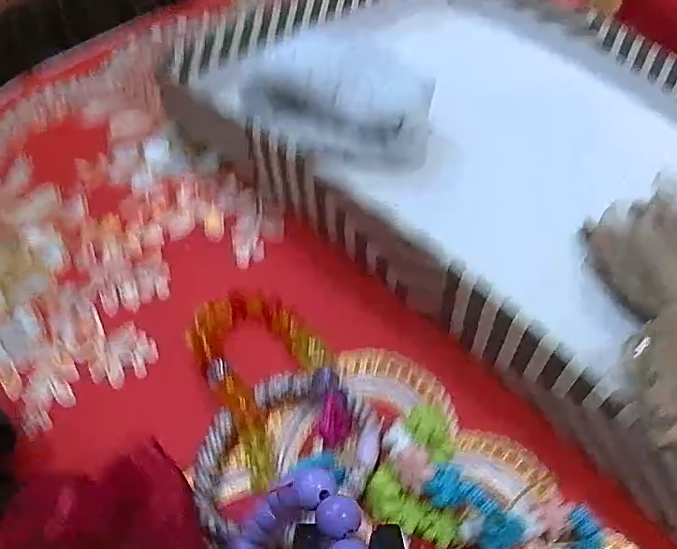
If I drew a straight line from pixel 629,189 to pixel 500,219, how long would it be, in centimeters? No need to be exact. 8 cm
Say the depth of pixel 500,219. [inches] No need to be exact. 9 in
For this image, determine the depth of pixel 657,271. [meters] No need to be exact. 0.20 m
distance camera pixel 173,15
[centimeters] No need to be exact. 38 cm
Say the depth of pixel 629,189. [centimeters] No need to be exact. 25 cm
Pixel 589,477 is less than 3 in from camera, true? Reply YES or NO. NO
